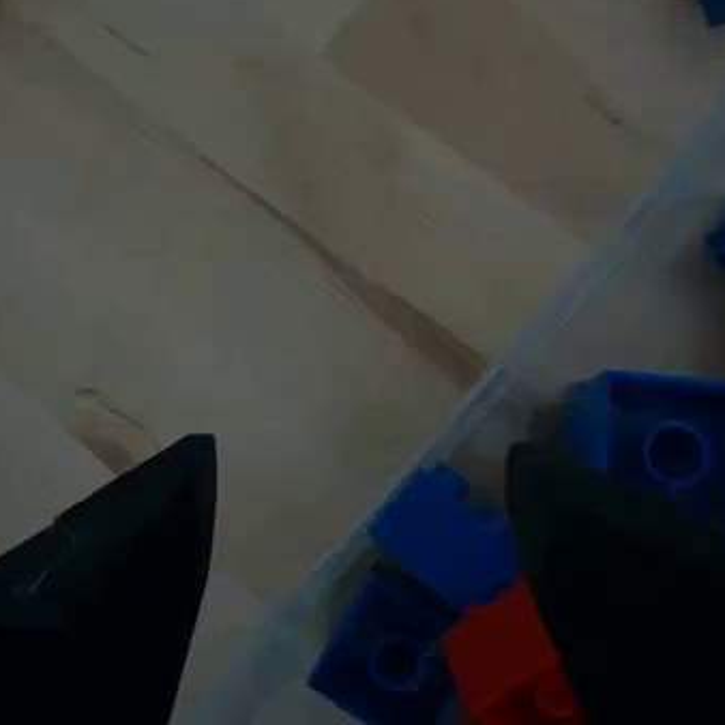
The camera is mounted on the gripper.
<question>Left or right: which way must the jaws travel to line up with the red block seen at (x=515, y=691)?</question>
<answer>right</answer>
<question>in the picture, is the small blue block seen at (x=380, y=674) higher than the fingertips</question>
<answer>no</answer>
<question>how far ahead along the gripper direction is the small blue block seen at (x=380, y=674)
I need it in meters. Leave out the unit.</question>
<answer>0.033</answer>
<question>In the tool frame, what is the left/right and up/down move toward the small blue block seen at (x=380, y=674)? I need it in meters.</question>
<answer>0.008 right, 0.078 down</answer>
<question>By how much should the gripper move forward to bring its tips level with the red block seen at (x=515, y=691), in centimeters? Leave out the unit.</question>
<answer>0.8</answer>
